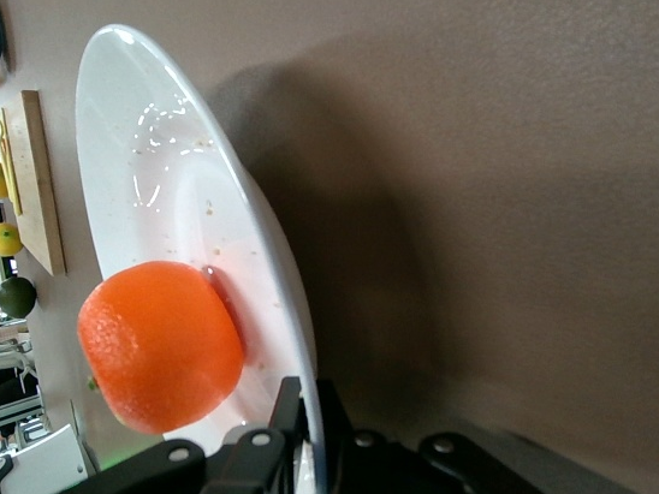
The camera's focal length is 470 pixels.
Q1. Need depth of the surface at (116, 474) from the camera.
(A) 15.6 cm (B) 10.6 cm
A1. B

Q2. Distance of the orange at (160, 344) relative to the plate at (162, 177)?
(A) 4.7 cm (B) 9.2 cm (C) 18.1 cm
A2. B

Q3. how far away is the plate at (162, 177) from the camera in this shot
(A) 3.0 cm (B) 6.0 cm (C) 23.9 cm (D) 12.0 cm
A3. C

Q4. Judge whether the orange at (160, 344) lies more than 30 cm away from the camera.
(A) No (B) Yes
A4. A

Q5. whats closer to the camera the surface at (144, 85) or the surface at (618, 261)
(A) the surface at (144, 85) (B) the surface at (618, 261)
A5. B

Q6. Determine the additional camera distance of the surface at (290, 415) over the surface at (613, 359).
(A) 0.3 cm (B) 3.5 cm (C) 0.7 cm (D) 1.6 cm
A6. B

